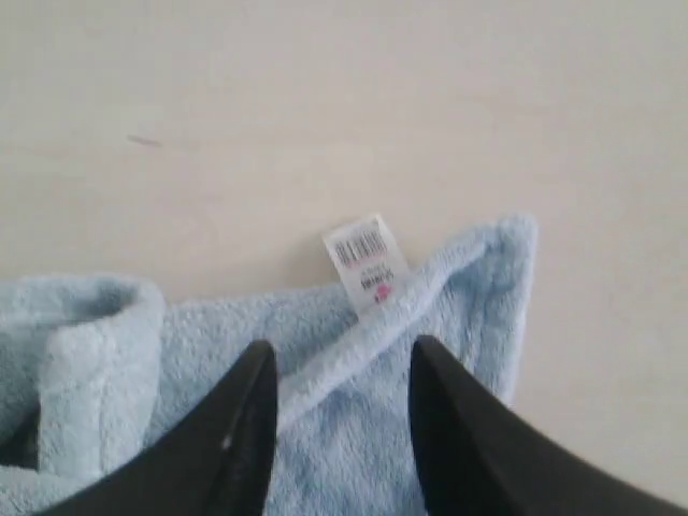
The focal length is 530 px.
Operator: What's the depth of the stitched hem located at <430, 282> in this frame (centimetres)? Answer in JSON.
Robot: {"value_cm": 22.7}
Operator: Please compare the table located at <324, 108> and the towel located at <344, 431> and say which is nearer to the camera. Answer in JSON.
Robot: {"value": "towel"}
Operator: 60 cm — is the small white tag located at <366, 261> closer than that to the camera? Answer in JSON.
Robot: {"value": true}
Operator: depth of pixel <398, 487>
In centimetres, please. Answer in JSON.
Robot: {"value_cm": 21.0}
